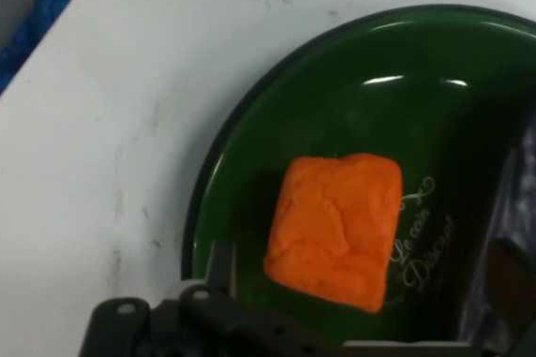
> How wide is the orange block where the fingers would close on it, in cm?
approximately 4.7 centimeters
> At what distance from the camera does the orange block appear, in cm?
approximately 21.8 centimeters
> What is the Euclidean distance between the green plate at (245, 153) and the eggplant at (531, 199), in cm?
approximately 12.2 centimeters
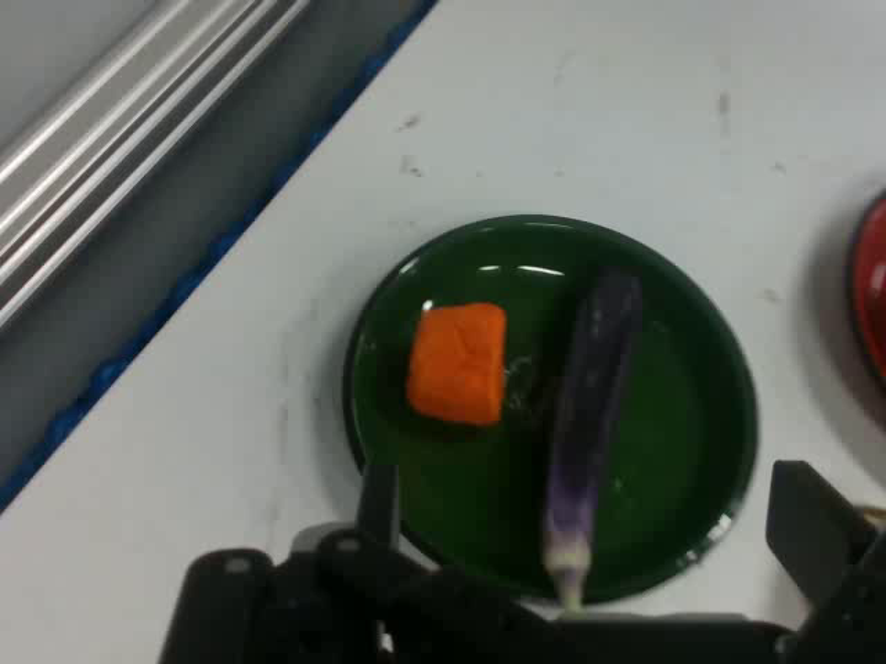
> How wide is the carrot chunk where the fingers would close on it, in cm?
approximately 5.0 centimeters
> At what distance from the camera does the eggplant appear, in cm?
approximately 43.9 centimeters
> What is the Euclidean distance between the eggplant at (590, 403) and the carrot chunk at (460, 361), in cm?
approximately 7.2 centimeters
